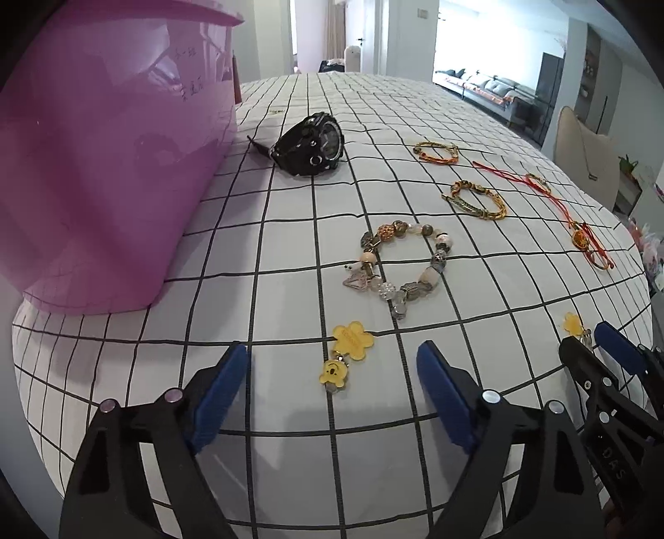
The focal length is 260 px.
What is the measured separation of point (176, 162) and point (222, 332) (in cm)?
12.4

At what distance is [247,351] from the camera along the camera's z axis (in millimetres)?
122

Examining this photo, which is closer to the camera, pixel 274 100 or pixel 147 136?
pixel 147 136

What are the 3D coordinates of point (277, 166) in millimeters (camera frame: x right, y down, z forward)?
(-56, -113, 239)

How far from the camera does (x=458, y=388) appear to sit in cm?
7.4

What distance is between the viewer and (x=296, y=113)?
366 millimetres

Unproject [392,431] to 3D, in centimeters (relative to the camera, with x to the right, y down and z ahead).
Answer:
(2.7, 6.9, 9.6)

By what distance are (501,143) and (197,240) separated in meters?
0.483

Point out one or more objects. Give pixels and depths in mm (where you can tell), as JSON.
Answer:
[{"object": "yellow bear charm", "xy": [334, 374], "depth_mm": 111}, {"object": "pink tub", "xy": [103, 166]}, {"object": "beaded bracelet", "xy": [400, 265]}]

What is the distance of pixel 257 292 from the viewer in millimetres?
144

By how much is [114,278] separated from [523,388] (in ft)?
0.768

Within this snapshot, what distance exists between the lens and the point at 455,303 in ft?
0.451

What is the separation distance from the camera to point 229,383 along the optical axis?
0.292 feet

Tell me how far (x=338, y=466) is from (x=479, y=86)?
648.5 cm

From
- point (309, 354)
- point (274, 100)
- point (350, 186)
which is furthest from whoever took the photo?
point (274, 100)

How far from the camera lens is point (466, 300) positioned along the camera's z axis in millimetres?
139

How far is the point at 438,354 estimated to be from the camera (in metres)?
0.094
